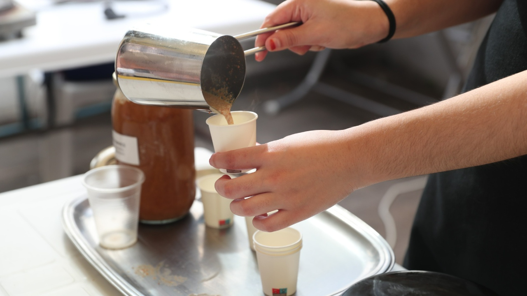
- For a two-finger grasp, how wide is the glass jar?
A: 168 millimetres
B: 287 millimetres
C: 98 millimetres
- C
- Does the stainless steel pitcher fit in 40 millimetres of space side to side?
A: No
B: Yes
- A
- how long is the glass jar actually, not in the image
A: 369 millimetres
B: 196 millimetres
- B
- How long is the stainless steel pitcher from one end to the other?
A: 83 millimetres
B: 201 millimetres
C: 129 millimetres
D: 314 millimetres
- B
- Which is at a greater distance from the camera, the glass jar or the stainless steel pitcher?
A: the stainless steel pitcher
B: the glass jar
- B
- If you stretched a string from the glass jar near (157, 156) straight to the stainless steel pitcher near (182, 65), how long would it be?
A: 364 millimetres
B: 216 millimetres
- B
